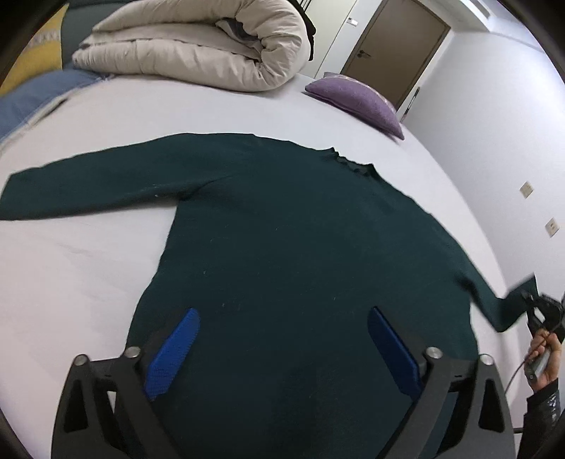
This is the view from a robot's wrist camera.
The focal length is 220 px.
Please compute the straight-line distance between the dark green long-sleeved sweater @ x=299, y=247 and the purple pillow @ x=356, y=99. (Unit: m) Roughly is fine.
0.74 meters
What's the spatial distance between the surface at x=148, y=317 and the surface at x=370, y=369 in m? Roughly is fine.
0.19 meters
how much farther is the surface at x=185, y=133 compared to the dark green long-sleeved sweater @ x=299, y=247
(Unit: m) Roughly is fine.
0.05 meters
